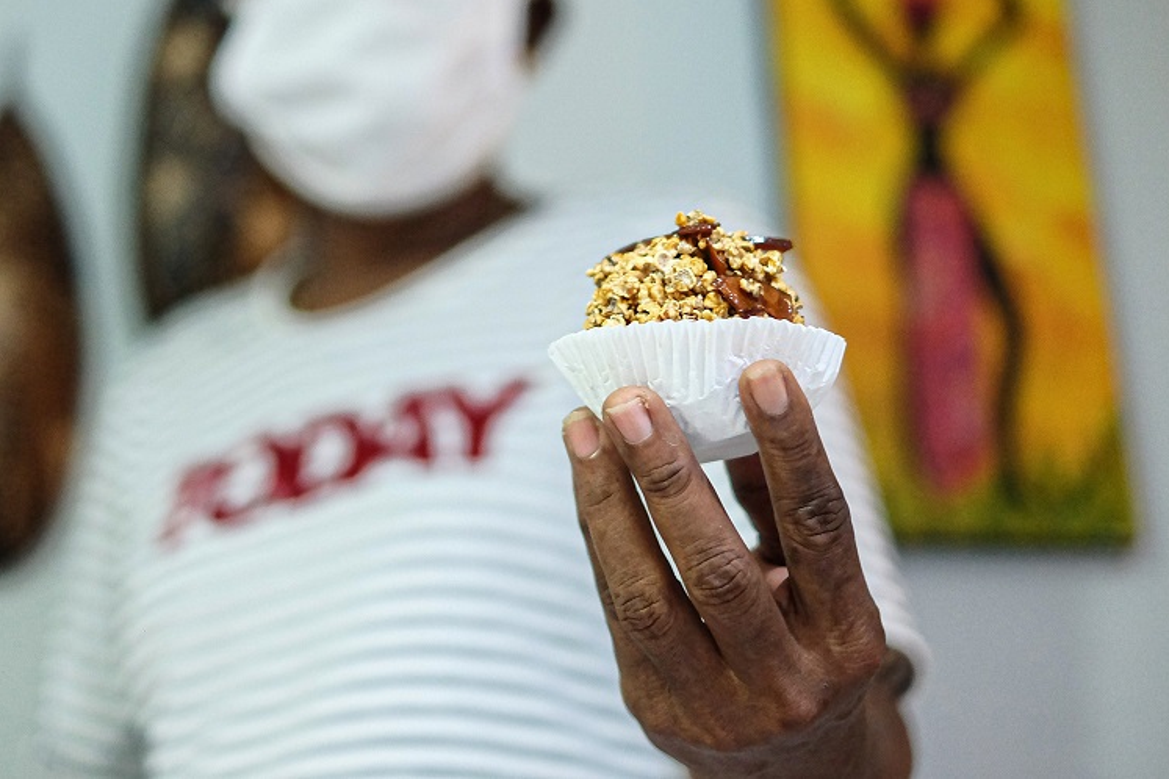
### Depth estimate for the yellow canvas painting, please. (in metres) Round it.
1.28 m

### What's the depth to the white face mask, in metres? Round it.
1.04 m

